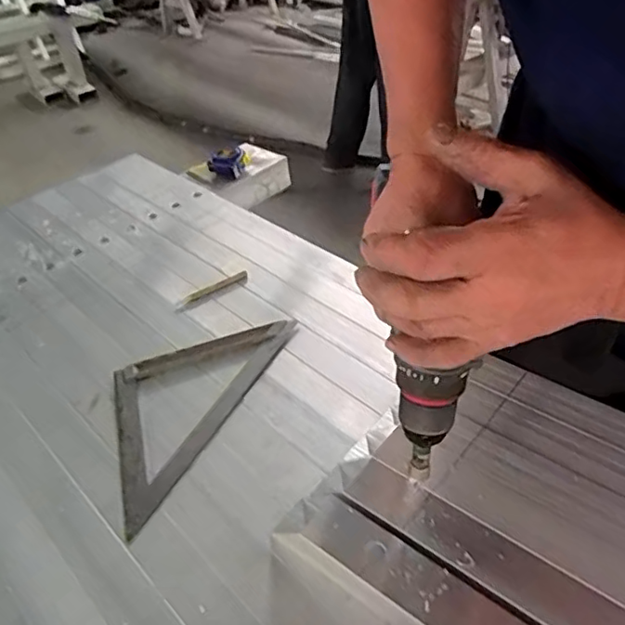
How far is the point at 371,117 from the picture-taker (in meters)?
2.254

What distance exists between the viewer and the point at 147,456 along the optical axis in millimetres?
558

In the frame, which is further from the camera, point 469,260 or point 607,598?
point 607,598

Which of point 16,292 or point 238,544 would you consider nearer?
point 238,544

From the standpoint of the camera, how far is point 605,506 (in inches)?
16.24

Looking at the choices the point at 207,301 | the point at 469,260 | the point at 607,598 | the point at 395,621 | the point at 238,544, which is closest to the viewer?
the point at 469,260

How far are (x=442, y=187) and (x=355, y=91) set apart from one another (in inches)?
76.35

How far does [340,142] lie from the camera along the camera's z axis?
224.2 cm

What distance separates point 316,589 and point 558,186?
1.104 feet

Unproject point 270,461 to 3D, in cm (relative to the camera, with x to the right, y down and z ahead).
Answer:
(-3.8, 13.7, 53.8)

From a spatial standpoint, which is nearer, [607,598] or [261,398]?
[607,598]

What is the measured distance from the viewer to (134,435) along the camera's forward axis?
0.578 m

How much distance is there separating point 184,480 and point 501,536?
0.283 m

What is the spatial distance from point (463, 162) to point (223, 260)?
536 mm

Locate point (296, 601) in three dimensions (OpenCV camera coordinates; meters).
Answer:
(-0.011, 0.217, 0.434)

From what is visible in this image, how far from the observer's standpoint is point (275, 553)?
462mm

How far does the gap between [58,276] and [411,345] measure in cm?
62.8

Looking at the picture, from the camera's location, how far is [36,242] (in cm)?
88.2

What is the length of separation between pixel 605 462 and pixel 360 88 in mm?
1975

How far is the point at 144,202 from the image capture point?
95.1 centimetres

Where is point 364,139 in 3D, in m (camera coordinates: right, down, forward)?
(0.207, -0.679, 2.291)

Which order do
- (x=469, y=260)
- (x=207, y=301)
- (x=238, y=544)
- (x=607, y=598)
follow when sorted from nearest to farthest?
(x=469, y=260) → (x=607, y=598) → (x=238, y=544) → (x=207, y=301)

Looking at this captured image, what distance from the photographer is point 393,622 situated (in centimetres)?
41.1
